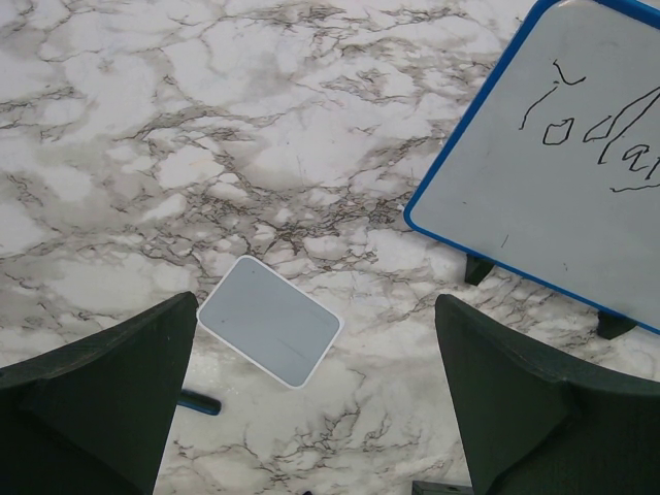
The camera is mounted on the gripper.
<question>need distance the small pale tile at [270, 321] to point [548, 227]
(in inches) Round it. Just the number.</question>
<answer>9</answer>
<question>If I'm looking through this camera, how far away is the small pale tile at [270, 321], in inches? Round it. Just the number.</question>
<answer>13</answer>
<question>How distant is point [103, 234] from point [106, 132], in inches? Round it. Just the number.</question>
<answer>4</answer>
